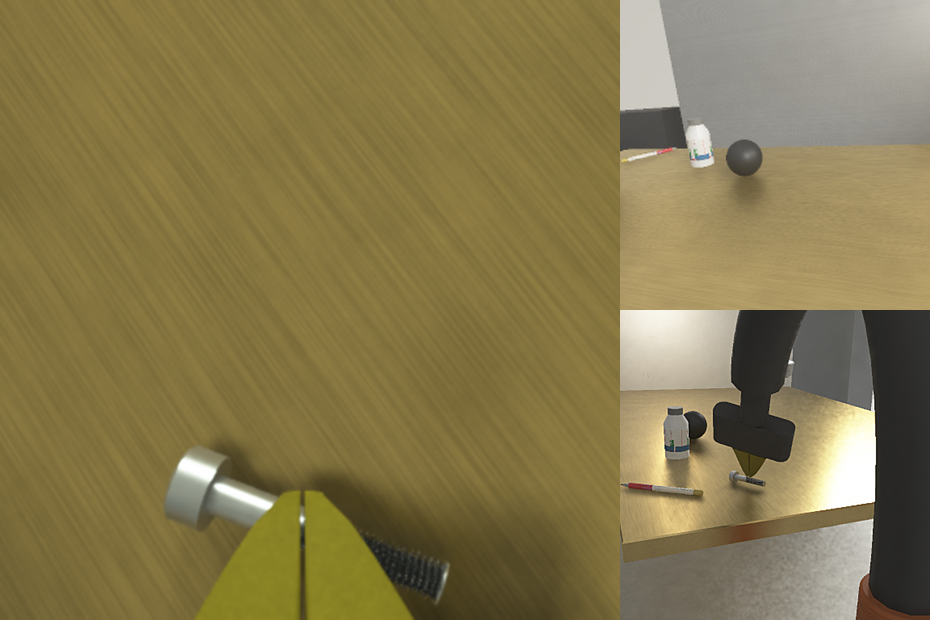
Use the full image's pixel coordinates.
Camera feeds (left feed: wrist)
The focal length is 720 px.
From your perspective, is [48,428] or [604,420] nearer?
[604,420]

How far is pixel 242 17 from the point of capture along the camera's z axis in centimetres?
19.5

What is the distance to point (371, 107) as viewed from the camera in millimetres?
186

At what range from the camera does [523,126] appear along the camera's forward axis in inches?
7.00

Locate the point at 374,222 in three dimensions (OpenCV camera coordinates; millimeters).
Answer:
(16, -22, 184)

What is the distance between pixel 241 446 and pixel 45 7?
13.6cm

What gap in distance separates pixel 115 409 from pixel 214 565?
4.9 cm

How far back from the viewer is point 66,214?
0.662ft

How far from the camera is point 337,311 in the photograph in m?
0.185

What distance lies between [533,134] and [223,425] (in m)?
0.107

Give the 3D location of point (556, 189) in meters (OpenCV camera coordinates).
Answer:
(0.060, -0.029, 0.175)

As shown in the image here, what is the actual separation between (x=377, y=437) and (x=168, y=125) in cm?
10.0

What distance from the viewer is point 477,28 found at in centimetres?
18.2

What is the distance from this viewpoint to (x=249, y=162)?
192 mm

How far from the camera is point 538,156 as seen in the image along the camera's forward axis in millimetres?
177

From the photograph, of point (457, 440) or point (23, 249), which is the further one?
point (23, 249)

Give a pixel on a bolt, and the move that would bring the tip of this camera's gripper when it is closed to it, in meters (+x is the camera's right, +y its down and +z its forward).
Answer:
(242,504), offset (-0.014, 0.002, 0.002)
